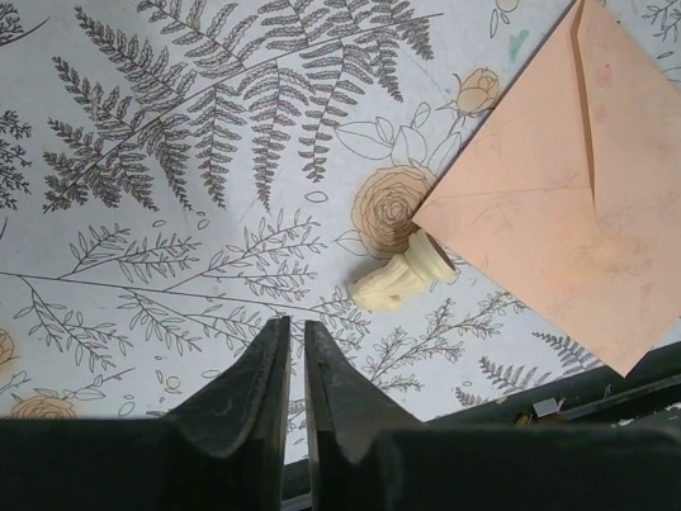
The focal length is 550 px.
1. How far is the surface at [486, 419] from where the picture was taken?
I'd say 29.2 centimetres.
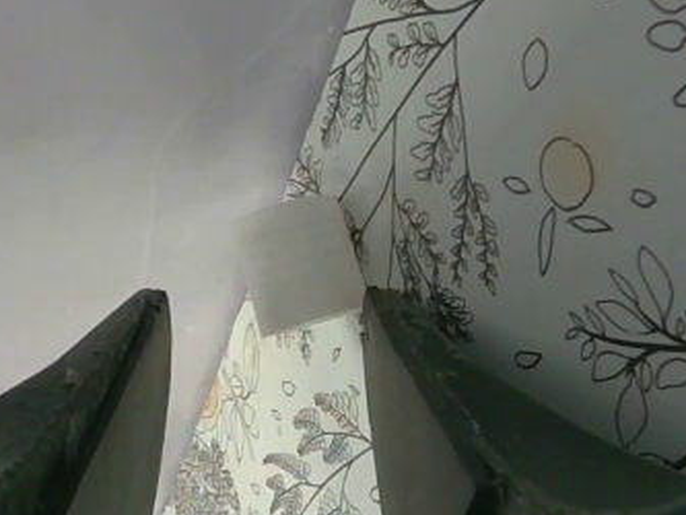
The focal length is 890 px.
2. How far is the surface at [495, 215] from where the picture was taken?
I'd say 12.3 centimetres.
